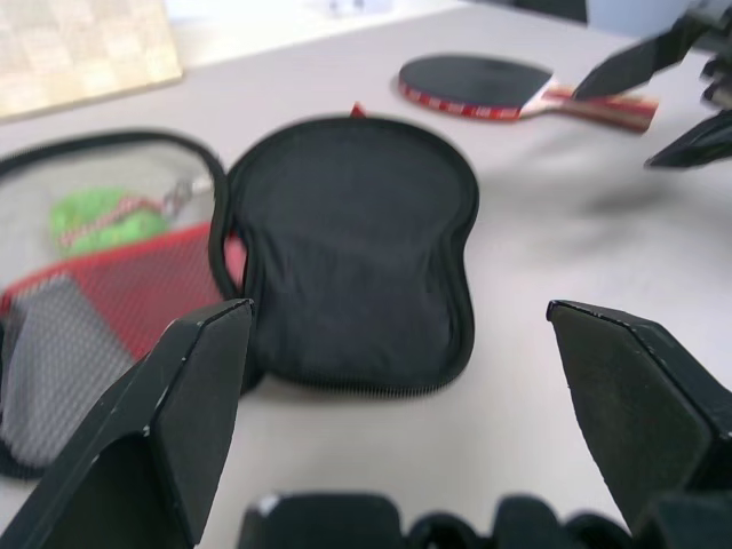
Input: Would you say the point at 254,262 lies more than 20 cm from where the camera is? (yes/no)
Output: yes
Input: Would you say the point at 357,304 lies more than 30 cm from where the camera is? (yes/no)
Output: no
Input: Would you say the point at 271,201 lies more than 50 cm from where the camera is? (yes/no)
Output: no
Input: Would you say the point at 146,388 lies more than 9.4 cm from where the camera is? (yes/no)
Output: no
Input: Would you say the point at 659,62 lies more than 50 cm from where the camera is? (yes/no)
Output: no
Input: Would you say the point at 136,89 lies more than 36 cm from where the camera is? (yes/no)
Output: yes
